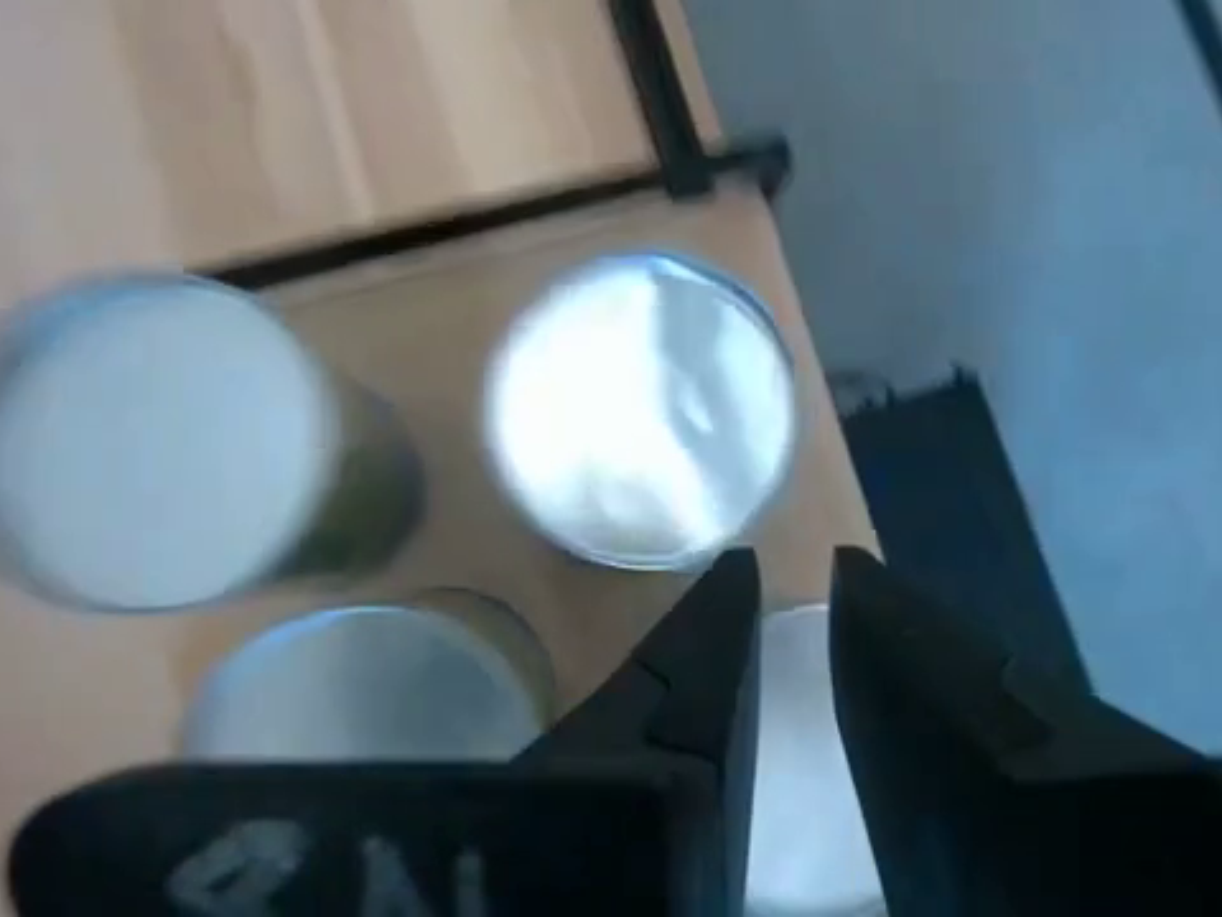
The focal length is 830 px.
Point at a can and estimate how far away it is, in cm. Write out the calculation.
Location: (642, 393)
Edges: (641, 253), (641, 569)
Size in the image = 569 - 253 = 316 px
Real size ≈ 7.0 cm
Depth = focal length · real size / size in the image = 830 · 7.0 / 316 = 18.4 cm
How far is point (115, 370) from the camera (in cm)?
17.0
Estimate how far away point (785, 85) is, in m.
1.368
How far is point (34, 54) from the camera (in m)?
0.406
